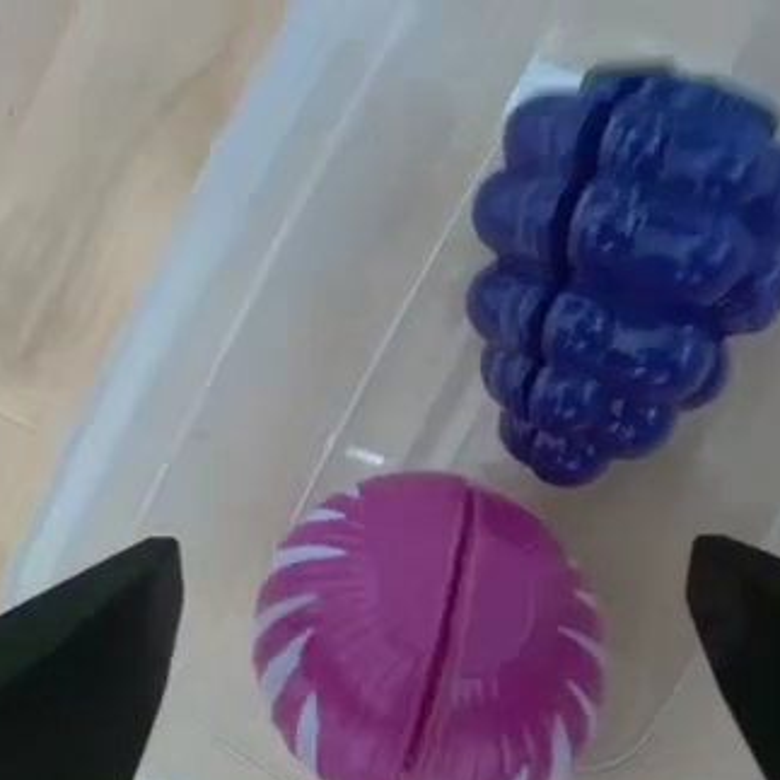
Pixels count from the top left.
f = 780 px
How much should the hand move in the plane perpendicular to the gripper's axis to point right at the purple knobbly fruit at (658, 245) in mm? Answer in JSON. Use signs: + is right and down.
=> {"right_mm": 28, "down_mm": -44}
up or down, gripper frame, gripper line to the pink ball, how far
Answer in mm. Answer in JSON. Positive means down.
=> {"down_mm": 4}
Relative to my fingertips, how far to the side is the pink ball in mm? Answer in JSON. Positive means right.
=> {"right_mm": -3}
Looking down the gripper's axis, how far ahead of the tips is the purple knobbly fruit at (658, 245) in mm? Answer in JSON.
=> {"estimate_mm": 11}
